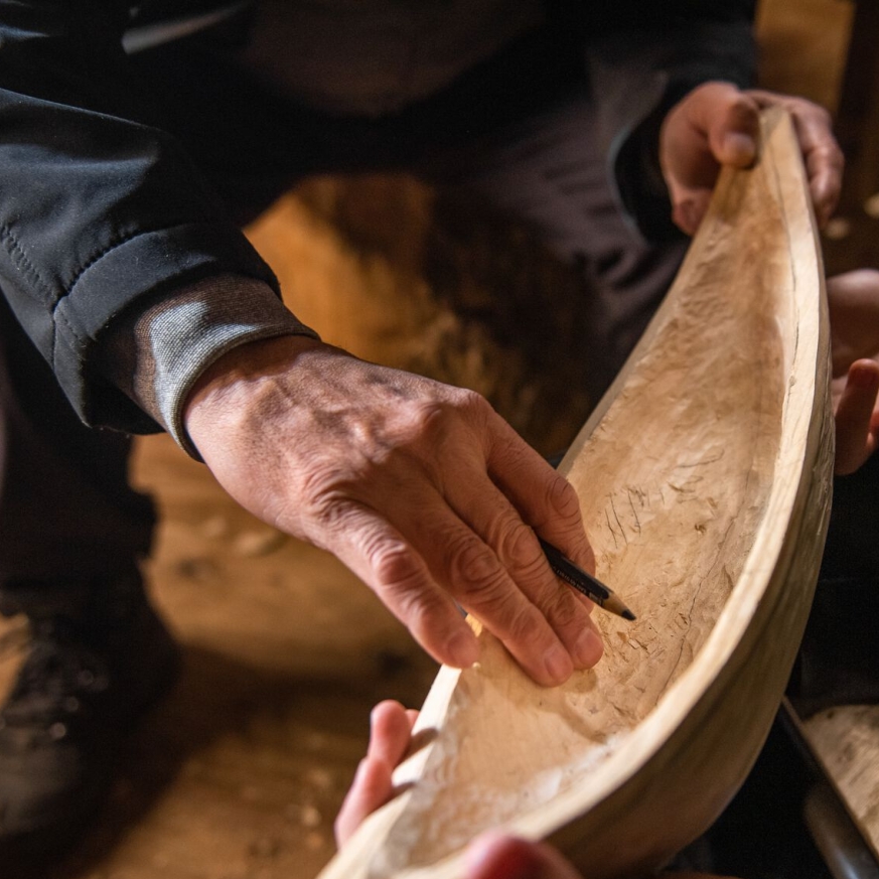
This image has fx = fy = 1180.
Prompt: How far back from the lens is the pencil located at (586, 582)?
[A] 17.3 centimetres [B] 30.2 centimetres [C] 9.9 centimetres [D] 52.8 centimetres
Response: [D]

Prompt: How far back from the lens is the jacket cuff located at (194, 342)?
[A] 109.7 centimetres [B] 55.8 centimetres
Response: [B]

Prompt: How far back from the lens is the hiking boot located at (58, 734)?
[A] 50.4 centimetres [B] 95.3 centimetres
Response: [B]

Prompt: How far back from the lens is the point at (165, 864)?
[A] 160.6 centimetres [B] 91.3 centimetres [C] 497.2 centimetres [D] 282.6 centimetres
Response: [B]

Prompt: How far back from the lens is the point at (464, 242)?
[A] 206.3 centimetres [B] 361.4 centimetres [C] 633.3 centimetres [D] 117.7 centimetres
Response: [D]

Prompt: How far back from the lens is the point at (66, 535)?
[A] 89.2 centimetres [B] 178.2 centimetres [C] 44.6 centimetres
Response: [A]

